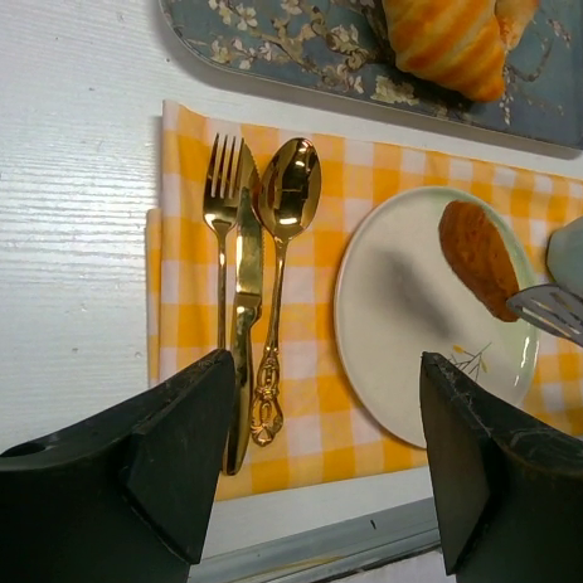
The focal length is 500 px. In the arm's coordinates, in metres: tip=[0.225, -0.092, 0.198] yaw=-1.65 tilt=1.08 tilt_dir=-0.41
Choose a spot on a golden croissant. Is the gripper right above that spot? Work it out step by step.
Golden croissant: at (446, 43)
Where the gripper would land: (183, 360)
Gap right in the picture ≈ 0.162 m
Gap up in the picture ≈ 0.229 m
Picture right, in the arm's axes = (cos(yaw), sin(yaw)) = (cos(-1.65), sin(-1.65)) = (-0.079, -0.997)
Picture up, in the arm's axes = (-sin(yaw), cos(yaw)) = (0.997, -0.079)
Move = gap right · picture right + gap up · picture up = 0.162 · (-0.079, -0.997) + 0.229 · (0.997, -0.079) = (0.216, -0.180) m
Goal = tip + move = (0.225, -0.092) + (0.216, -0.180) = (0.441, -0.272) m
Length of the move = √(0.216² + (-0.180)²) = 0.281 m
Lined up (within 0.02 m)? 0.281 ≥ 0.02, so no
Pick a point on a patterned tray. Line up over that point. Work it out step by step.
Patterned tray: at (315, 44)
Where the gripper would land: (183, 360)
Gap right in the picture ≈ 0.085 m
Gap up in the picture ≈ 0.234 m
Picture right, in the arm's axes = (cos(yaw), sin(yaw)) = (cos(-1.65), sin(-1.65)) = (-0.079, -0.997)
Picture up, in the arm's axes = (-sin(yaw), cos(yaw)) = (0.997, -0.079)
Move = gap right · picture right + gap up · picture up = 0.085 · (-0.079, -0.997) + 0.234 · (0.997, -0.079) = (0.227, -0.103) m
Goal = tip + move = (0.225, -0.092) + (0.227, -0.103) = (0.452, -0.195) m
Length of the move = √(0.227² + (-0.103)²) = 0.249 m
Already lined up (within 0.02 m)? 0.249 ≥ 0.02, so no
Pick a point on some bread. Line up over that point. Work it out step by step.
Bread: at (474, 251)
Where the gripper would land: (183, 360)
Gap right in the picture ≈ 0.147 m
Gap up in the picture ≈ 0.067 m
Picture right, in the arm's axes = (cos(yaw), sin(yaw)) = (cos(-1.65), sin(-1.65)) = (-0.079, -0.997)
Picture up, in the arm's axes = (-sin(yaw), cos(yaw)) = (0.997, -0.079)
Move = gap right · picture right + gap up · picture up = 0.147 · (-0.079, -0.997) + 0.067 · (0.997, -0.079) = (0.055, -0.152) m
Goal = tip + move = (0.225, -0.092) + (0.055, -0.152) = (0.280, -0.244) m
Length of the move = √(0.055² + (-0.152)²) = 0.162 m
Already lined up (within 0.02 m)? 0.162 ≥ 0.02, so no
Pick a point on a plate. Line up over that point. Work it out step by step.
Plate: at (401, 307)
Where the gripper would land: (183, 360)
Gap right in the picture ≈ 0.161 m
Gap up in the picture ≈ 0.041 m
Picture right, in the arm's axes = (cos(yaw), sin(yaw)) = (cos(-1.65), sin(-1.65)) = (-0.079, -0.997)
Picture up, in the arm's axes = (-sin(yaw), cos(yaw)) = (0.997, -0.079)
Move = gap right · picture right + gap up · picture up = 0.161 · (-0.079, -0.997) + 0.041 · (0.997, -0.079) = (0.028, -0.164) m
Goal = tip + move = (0.225, -0.092) + (0.028, -0.164) = (0.253, -0.256) m
Length of the move = √(0.028² + (-0.164)²) = 0.166 m
Already lined up (within 0.02 m)? 0.166 ≥ 0.02, so no
